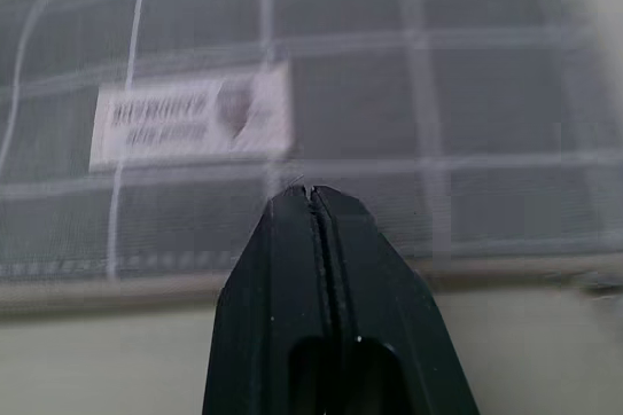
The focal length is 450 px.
| the white label at (233, 115) z-depth | 11.6 cm. |
| the white label at (233, 115) longest visible dimension | 5.4 cm. |
